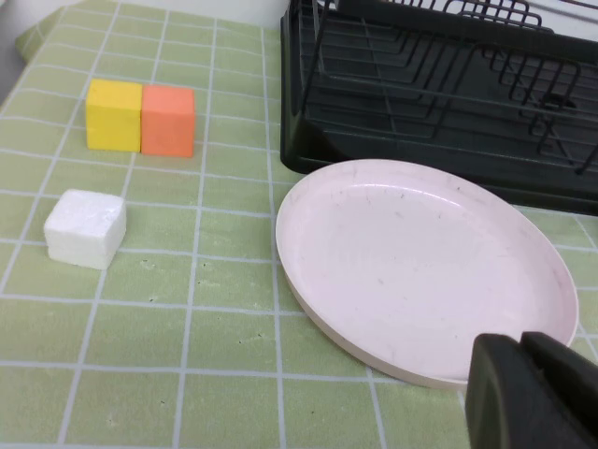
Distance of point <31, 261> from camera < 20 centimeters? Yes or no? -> no
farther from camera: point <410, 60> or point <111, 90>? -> point <410, 60>
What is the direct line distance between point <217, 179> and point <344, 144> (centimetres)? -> 9.7 centimeters
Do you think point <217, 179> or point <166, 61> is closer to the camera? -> point <217, 179>
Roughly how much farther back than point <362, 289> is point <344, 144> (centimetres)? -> 7.0 centimeters
